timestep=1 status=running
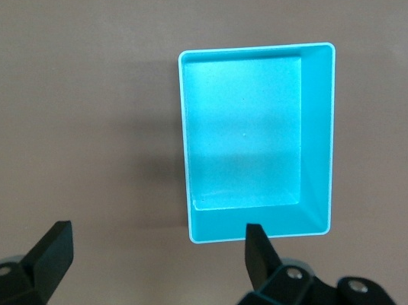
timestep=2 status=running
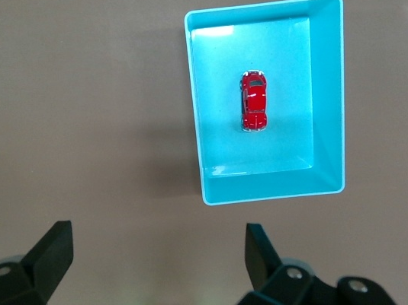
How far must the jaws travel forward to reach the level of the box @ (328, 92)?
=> Roughly 34.6cm ahead of the tips.
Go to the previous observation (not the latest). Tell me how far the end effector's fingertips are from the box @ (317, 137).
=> 42.9cm.
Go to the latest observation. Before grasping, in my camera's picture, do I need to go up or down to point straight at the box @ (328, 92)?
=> The gripper should go up.
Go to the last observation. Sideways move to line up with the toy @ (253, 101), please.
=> About 14.4cm right, I think.
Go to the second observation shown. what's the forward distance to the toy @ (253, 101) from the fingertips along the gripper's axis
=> Roughly 37.3cm.
